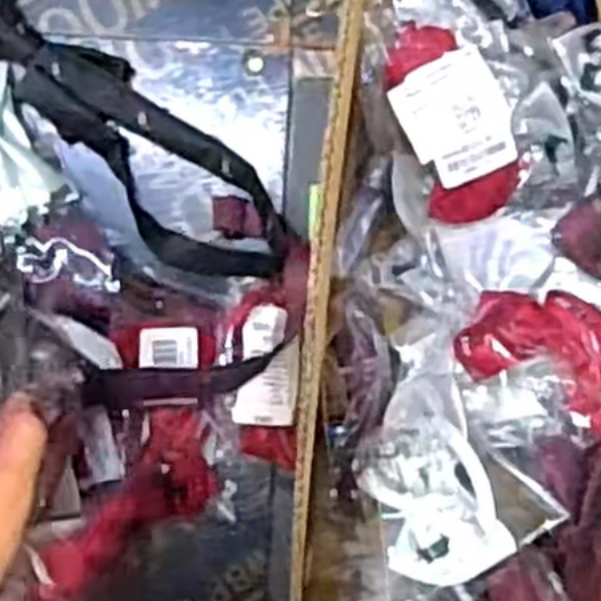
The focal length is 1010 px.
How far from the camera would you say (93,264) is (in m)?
0.51

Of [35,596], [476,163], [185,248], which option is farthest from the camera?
[185,248]

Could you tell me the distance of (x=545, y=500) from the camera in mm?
468

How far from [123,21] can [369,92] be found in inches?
6.19

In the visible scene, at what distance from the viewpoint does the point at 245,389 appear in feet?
1.65

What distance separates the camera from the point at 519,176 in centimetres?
49.4

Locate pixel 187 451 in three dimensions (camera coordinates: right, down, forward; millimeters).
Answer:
(-57, 75, 508)

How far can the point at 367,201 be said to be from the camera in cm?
49.8

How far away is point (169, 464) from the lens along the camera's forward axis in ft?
1.66

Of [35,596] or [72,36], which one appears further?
[72,36]

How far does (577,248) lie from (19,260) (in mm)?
273

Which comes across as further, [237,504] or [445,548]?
[237,504]

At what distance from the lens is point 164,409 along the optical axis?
0.52 meters

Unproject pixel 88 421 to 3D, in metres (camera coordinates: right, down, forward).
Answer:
(-0.109, 0.062, 0.522)

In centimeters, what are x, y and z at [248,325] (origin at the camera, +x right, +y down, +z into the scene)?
(-2.6, 1.2, 50.3)

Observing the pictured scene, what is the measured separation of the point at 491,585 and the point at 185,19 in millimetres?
335

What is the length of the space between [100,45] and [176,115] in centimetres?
5.8

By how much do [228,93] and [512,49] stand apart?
15.5cm

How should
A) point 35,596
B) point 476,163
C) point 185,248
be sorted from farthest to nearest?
1. point 185,248
2. point 476,163
3. point 35,596

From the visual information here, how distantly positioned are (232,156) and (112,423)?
154 mm

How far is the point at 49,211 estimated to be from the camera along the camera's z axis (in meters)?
0.51

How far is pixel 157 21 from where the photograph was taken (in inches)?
21.78

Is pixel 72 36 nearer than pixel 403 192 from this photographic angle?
No
